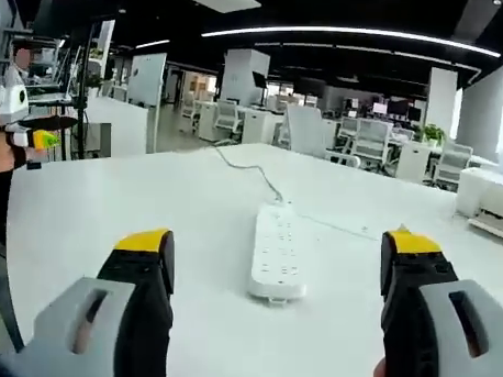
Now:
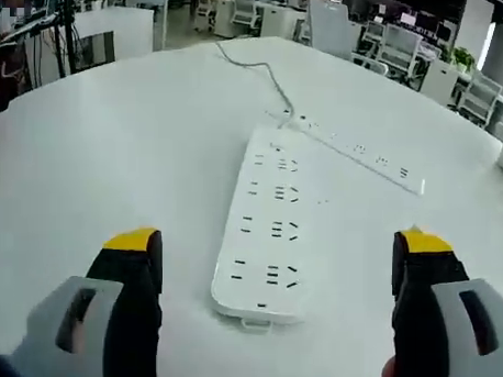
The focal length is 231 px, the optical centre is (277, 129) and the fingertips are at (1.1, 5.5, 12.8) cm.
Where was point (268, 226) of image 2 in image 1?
[278, 250]
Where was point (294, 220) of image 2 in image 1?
[292, 248]
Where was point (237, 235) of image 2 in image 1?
[261, 254]
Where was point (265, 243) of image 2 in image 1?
[277, 257]
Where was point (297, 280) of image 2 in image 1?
[298, 272]
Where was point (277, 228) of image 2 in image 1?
[283, 251]
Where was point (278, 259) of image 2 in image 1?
[287, 263]
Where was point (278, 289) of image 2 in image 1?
[288, 275]
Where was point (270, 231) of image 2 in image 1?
[279, 252]
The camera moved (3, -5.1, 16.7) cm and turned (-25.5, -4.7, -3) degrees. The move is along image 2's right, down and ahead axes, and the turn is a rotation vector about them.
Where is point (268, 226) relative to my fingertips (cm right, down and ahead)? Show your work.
Same point in image 1: (278, 250)
Lens distortion: too large to triangulate
Depth by eye ~ 18.0 cm
Right of the camera ~ -0.8 cm
Down from the camera ~ 8.2 cm
From the fingertips = (right, down, depth) - fingertips = (-0.8, 8.2, 18.0) - (1.1, 5.5, 12.8) = (-1.9, 2.7, 5.2) cm
Between the fingers? no
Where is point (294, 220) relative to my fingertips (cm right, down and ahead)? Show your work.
Same point in image 1: (292, 248)
Lens distortion: too large to triangulate
Depth by eye ~ 19.1 cm
Right of the camera ~ 1.5 cm
Down from the camera ~ 8.0 cm
From the fingertips = (right, down, depth) - fingertips = (1.5, 8.0, 19.1) - (1.1, 5.5, 12.8) = (0.4, 2.5, 6.3) cm
Between the fingers? no
